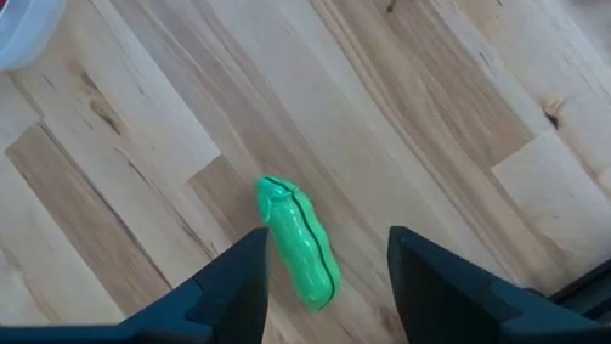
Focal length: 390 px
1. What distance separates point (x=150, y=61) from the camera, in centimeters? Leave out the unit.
27.2
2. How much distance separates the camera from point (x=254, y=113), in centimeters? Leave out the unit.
27.0
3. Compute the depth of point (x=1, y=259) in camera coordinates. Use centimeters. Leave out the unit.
29.7
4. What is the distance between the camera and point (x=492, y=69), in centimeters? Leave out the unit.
25.5
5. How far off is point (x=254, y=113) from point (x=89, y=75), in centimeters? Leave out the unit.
12.2
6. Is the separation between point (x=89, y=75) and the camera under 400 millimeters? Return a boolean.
true
